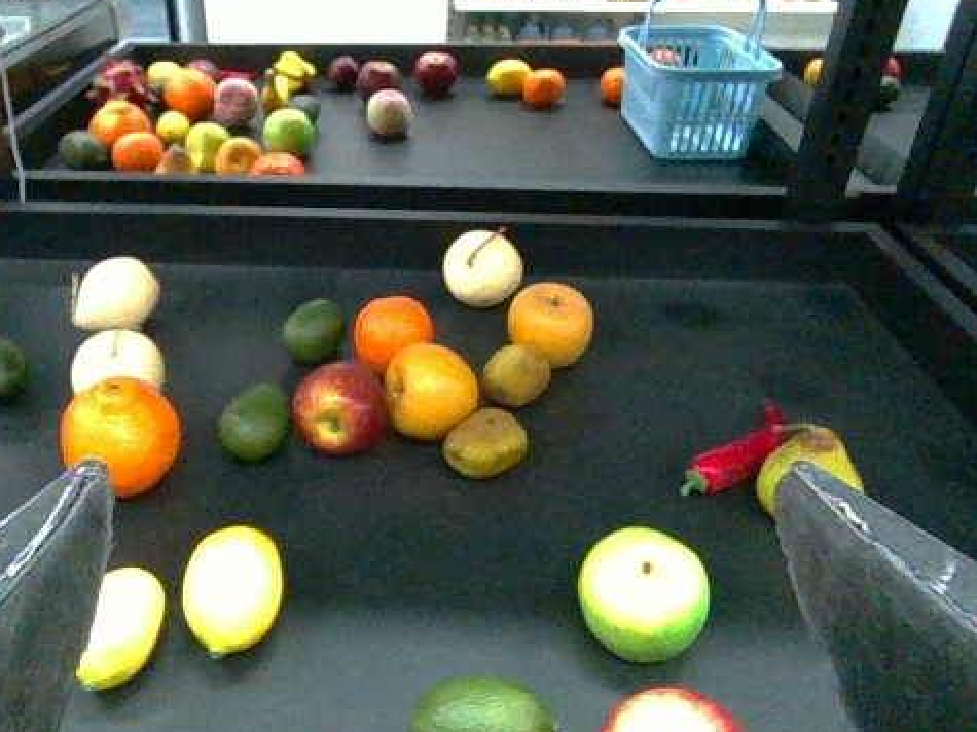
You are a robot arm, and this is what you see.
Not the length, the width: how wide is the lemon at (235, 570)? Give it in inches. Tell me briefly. About 2.6 in.
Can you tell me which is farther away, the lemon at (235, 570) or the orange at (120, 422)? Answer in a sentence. The orange is further.
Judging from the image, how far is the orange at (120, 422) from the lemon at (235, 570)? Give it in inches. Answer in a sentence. It comes to 6.7 in.
